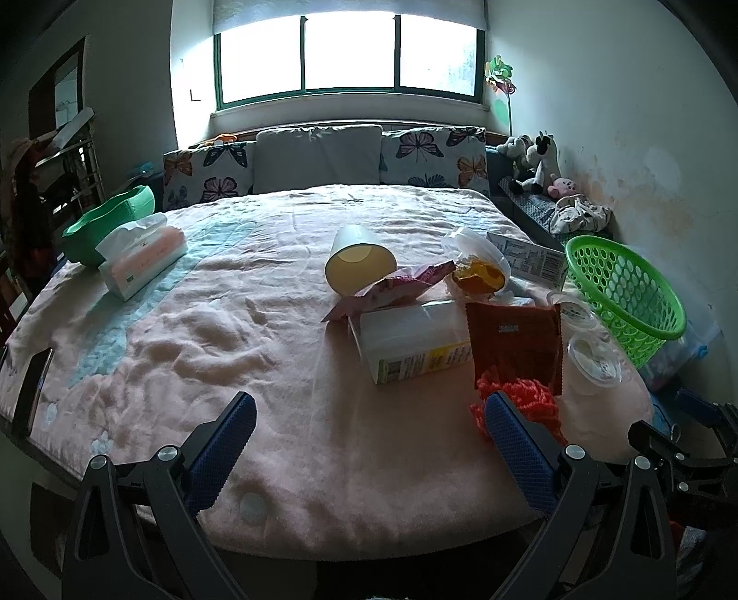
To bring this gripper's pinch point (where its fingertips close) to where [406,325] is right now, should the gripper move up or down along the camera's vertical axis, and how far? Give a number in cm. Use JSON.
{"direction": "up", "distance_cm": 2.6}

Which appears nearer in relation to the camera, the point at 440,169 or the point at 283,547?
the point at 283,547

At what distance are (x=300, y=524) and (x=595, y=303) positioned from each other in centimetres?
43.0

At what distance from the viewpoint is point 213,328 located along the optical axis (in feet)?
0.910

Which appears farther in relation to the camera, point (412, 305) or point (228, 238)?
point (228, 238)

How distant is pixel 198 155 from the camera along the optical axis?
3.269ft

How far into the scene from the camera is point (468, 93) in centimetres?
163.0

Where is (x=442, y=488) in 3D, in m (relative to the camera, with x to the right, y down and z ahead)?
(0.051, 0.120, 0.164)

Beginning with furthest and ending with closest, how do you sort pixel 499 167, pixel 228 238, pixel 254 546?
pixel 499 167 → pixel 228 238 → pixel 254 546

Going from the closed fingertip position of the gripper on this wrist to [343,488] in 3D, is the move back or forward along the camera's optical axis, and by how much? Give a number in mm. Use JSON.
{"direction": "forward", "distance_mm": 35}

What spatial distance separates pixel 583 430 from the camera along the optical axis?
18.4 cm

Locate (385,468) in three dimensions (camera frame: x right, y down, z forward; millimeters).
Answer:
(12, 108, 177)

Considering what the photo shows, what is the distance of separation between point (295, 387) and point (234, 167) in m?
1.244

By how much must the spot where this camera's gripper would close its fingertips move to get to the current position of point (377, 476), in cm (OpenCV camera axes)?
(0.7, 7.7, 4.2)

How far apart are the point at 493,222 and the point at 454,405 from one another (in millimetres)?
423

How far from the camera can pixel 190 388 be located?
220 mm

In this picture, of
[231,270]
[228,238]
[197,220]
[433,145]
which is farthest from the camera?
[433,145]

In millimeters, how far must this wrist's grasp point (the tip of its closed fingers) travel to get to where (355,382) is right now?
106

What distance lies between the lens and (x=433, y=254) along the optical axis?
1.308 ft

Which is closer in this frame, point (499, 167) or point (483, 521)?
point (483, 521)

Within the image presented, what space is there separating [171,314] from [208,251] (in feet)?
0.546

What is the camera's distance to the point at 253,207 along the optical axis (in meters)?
0.559

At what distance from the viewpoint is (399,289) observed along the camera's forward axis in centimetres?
24.3

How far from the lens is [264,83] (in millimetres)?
1478

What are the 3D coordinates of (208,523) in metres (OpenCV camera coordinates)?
(-0.111, 0.146, 0.134)

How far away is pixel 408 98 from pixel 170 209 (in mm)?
1678

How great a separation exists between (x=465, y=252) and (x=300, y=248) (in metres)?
0.241
